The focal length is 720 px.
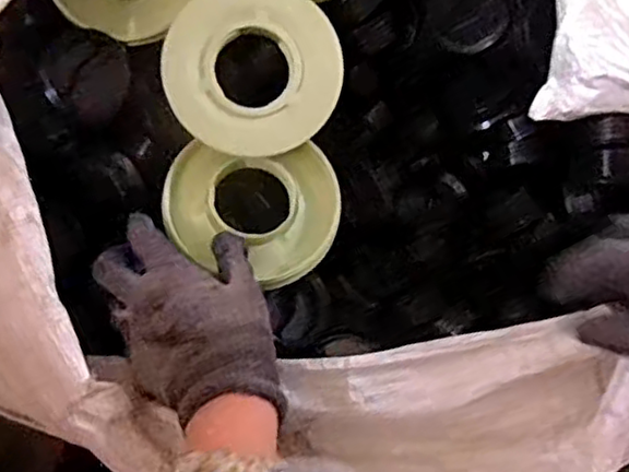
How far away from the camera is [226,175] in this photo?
0.533m

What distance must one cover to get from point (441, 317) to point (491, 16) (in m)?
0.249

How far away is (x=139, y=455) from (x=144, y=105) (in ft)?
0.843

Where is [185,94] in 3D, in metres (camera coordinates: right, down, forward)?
(-0.095, -0.103, 0.519)

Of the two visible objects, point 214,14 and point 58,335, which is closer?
point 58,335

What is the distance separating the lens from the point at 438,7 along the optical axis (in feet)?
1.945

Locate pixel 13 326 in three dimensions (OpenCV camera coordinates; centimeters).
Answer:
(-18.6, 5.5, 44.0)

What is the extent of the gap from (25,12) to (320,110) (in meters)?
0.230

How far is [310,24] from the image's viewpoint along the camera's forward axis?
529mm

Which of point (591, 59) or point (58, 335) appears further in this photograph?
point (591, 59)

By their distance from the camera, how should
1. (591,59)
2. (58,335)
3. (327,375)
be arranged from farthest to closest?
(591,59), (327,375), (58,335)

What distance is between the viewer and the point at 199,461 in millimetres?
378

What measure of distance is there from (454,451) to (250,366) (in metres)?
0.184

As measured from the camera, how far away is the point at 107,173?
529mm

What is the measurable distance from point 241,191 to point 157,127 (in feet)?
0.265

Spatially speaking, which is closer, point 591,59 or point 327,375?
point 327,375

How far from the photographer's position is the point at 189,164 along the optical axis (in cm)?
53.3

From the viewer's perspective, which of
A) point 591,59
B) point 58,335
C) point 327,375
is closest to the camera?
point 58,335

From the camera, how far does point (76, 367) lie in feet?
1.381

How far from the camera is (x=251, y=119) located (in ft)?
1.741

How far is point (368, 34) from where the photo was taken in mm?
589

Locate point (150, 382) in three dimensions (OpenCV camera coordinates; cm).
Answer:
(-10.1, 8.9, 43.8)
